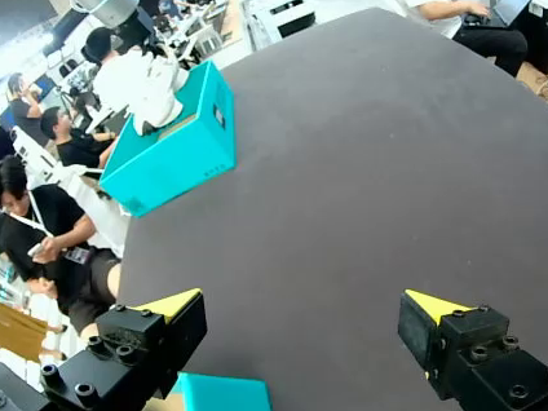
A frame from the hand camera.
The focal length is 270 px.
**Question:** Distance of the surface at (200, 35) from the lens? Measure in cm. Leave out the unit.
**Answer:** 215.5

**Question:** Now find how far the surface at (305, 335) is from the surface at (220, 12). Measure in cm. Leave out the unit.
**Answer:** 431.5

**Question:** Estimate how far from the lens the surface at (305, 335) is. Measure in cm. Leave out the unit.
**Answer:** 31.3

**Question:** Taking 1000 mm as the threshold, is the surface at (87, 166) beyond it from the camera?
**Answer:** yes

